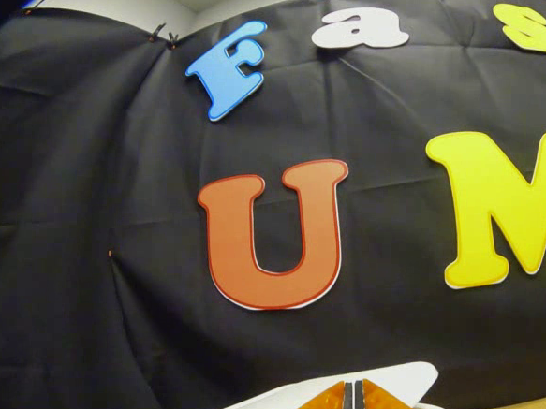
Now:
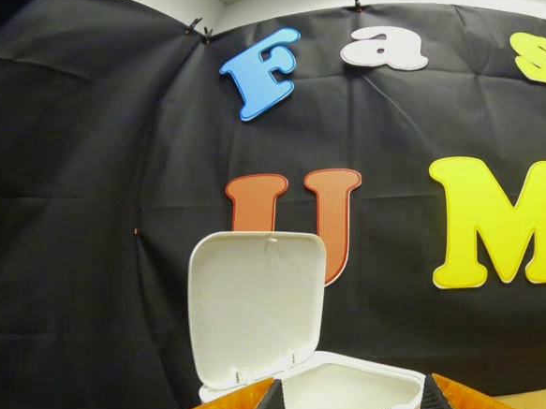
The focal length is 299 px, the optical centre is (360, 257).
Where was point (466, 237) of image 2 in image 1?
[479, 224]
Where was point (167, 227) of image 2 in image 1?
[141, 246]
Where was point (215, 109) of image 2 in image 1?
[183, 114]
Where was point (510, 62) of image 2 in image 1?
[498, 32]
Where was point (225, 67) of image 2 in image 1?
[191, 69]
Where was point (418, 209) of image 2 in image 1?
[418, 197]
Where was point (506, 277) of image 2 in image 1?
[530, 267]
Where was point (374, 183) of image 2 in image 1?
[363, 173]
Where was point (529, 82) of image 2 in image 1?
[522, 51]
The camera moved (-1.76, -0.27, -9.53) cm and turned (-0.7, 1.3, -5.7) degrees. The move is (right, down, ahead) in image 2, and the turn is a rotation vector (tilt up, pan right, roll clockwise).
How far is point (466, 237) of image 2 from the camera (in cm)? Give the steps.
In image 1: (479, 224)
Lens distortion: too large to triangulate
Depth: about 56.9 cm
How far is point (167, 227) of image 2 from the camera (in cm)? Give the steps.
In image 1: (141, 246)
Lens distortion: too large to triangulate
Depth: about 61.0 cm
